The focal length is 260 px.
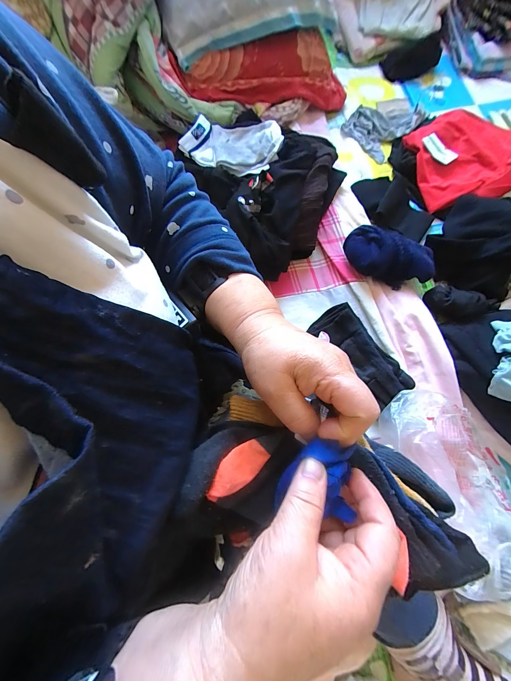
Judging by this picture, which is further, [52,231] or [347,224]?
[347,224]

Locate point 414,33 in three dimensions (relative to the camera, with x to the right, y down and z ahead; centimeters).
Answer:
(43.8, -84.5, 72.1)

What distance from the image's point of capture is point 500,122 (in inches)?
27.65

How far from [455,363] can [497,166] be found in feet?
1.717

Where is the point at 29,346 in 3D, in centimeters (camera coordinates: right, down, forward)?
(-11.8, 0.3, 13.7)

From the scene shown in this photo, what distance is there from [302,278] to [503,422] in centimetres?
44.7

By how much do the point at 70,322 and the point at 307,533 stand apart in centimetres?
18.6

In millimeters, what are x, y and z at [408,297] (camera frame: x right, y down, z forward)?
(305, -86, 520)

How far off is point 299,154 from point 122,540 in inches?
25.43

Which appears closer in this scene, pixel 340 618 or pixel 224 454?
pixel 340 618

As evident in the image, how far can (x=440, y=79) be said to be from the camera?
0.729 meters

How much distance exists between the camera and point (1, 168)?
13.1 cm

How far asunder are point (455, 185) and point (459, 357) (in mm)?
421

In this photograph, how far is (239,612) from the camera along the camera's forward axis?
13.6 centimetres

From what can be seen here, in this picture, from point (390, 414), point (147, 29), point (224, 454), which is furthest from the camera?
point (147, 29)

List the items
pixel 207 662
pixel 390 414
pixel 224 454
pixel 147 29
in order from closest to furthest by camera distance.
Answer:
pixel 207 662, pixel 224 454, pixel 390 414, pixel 147 29

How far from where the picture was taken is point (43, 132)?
0.136m

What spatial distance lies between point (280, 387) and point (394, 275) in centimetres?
44.1

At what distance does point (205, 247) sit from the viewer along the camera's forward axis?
0.258m

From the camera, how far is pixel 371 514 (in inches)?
6.92

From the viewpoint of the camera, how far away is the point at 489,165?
0.626 m

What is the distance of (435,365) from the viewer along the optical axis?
47.8 centimetres

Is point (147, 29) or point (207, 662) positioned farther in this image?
point (147, 29)
